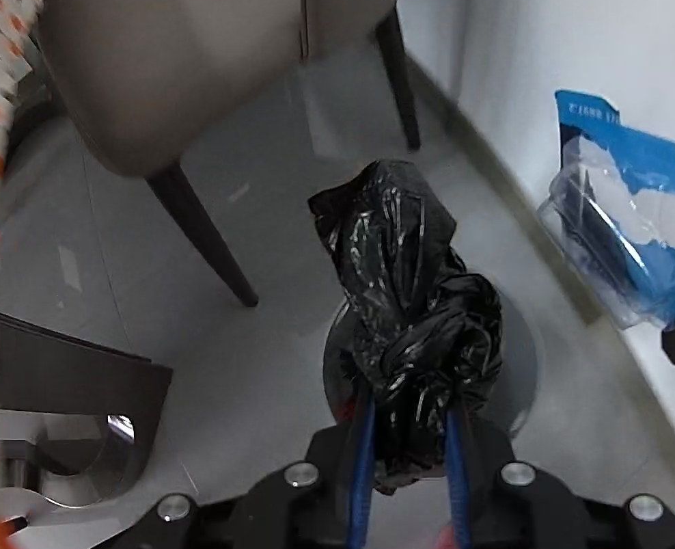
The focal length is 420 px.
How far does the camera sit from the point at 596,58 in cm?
36.1

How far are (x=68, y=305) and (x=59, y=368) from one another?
438 millimetres

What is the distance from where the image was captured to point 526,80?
501 mm

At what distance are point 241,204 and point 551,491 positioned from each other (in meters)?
0.778

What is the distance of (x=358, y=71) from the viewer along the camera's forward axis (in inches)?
34.29

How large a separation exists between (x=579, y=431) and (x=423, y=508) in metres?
0.297

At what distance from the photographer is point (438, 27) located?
62.8 cm

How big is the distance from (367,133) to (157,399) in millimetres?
635

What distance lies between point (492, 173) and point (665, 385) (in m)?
0.485

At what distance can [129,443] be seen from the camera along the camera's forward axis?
0.586 m

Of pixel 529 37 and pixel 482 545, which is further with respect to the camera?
pixel 529 37

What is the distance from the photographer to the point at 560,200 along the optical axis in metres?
0.121

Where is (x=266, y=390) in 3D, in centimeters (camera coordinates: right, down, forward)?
(-12.1, 18.8, 67.2)

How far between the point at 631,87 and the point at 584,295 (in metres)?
0.385

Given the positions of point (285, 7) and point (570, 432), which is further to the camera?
point (570, 432)

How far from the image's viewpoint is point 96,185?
0.855 meters

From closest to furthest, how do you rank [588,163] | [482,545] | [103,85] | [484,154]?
[482,545], [588,163], [103,85], [484,154]

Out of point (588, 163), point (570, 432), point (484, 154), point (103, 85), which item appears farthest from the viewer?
point (484, 154)

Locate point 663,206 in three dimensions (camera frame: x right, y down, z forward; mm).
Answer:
(91, -21, 91)

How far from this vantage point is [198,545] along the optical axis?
0.211 ft

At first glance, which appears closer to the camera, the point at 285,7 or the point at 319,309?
the point at 285,7

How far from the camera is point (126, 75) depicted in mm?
314

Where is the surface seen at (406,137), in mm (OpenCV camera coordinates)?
(125, -259, 757)
